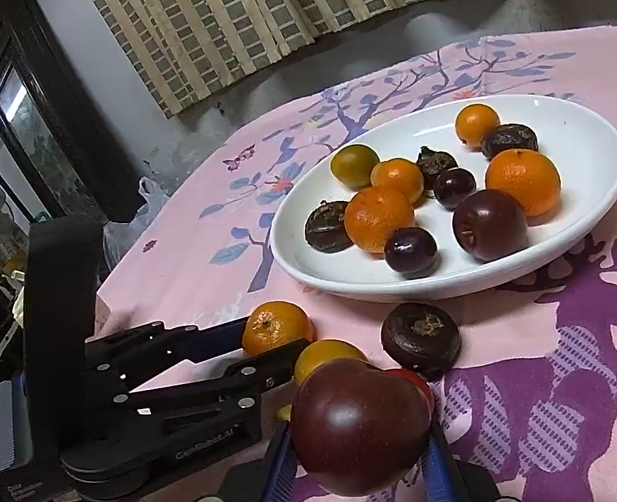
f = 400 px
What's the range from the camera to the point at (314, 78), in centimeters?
114.9
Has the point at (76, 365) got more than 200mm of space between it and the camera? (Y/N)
N.
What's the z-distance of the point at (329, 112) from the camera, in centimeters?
58.0
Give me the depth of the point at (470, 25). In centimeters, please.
88.4
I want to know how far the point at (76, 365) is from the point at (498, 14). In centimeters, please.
111.7
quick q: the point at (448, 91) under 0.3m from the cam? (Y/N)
N.
